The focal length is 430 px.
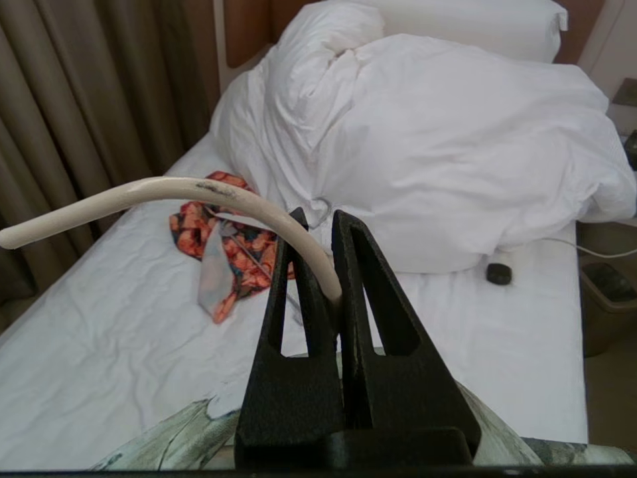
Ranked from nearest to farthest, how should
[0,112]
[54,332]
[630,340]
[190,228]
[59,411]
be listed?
[59,411] → [54,332] → [190,228] → [0,112] → [630,340]

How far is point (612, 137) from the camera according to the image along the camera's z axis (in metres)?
1.14

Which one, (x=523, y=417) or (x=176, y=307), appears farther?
(x=176, y=307)

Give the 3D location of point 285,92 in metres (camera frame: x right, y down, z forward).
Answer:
(-0.083, -0.360, 1.047)

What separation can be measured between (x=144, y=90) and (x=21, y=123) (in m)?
0.57

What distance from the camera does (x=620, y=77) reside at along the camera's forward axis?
153.6 centimetres

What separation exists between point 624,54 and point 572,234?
2.431ft

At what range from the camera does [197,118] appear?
2183 mm

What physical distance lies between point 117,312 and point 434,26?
119.3cm

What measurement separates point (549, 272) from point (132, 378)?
1014 millimetres

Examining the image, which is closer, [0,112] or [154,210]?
[154,210]

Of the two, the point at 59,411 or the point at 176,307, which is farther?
the point at 176,307

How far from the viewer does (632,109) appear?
62.15 inches

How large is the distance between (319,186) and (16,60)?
1186 millimetres

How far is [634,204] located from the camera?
1179 millimetres

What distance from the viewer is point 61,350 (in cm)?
89.3

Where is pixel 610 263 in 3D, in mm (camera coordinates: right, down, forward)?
(989, 84, 1501)

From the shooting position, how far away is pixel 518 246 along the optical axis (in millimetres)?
1147

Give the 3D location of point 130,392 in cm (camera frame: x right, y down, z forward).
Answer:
(-38.2, 31.0, 83.7)

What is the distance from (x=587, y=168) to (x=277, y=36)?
120.2 cm

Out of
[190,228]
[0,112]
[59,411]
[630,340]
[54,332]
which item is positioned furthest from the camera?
[630,340]

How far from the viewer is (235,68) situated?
1572 mm

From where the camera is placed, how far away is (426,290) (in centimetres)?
104.0
